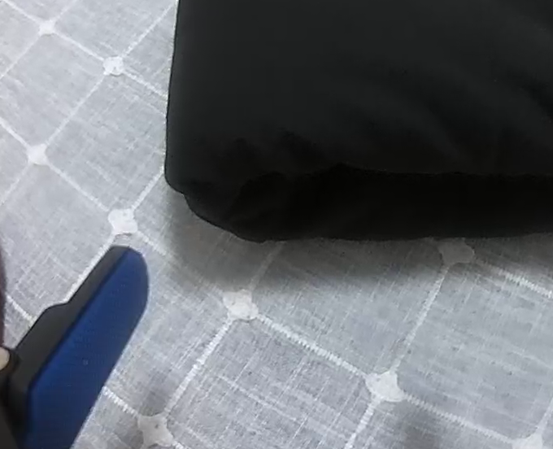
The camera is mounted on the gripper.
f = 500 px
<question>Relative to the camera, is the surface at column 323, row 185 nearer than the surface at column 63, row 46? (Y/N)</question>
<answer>Y</answer>
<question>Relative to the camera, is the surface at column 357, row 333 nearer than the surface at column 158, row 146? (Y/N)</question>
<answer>Y</answer>
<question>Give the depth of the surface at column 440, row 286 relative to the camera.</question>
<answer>It's about 17.4 cm away.</answer>
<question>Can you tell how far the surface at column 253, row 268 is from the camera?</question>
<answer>About 18.4 cm.</answer>
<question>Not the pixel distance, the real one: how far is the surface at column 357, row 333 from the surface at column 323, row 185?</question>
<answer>About 5.4 cm, straight-line.</answer>
